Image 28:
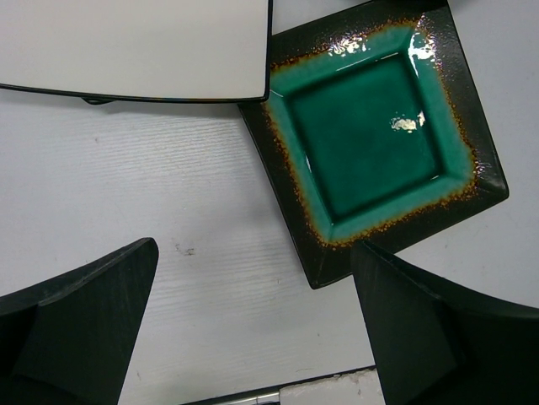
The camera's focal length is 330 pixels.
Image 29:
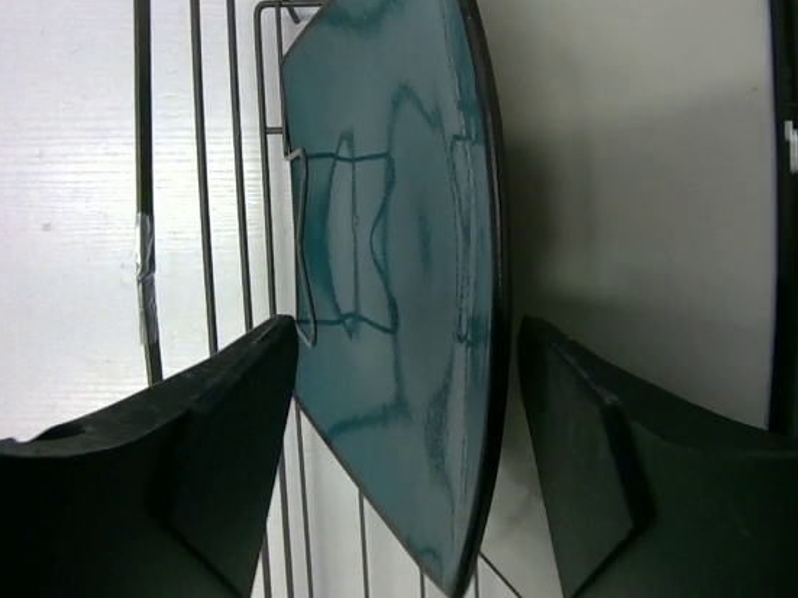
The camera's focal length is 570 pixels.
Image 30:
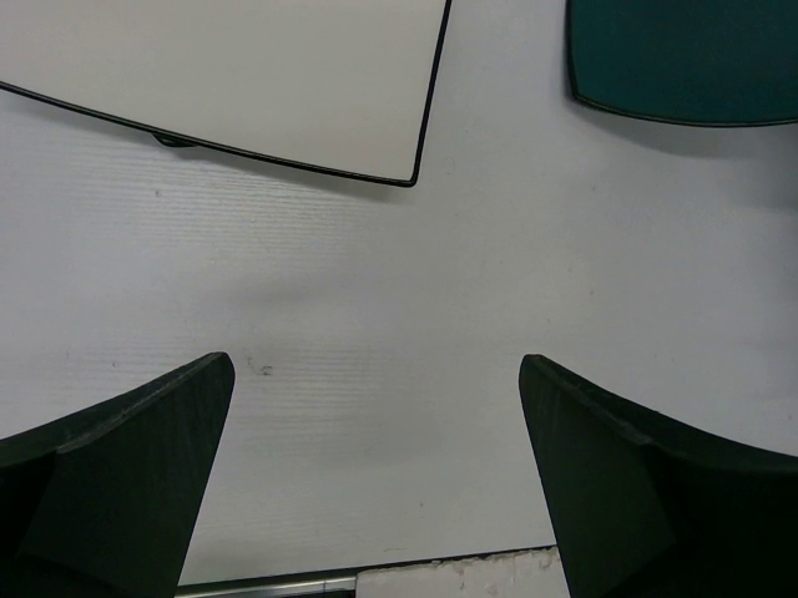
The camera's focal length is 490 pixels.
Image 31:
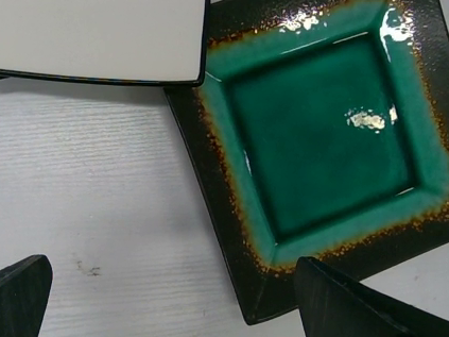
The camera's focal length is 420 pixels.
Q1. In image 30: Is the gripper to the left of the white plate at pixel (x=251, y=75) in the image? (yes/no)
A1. no

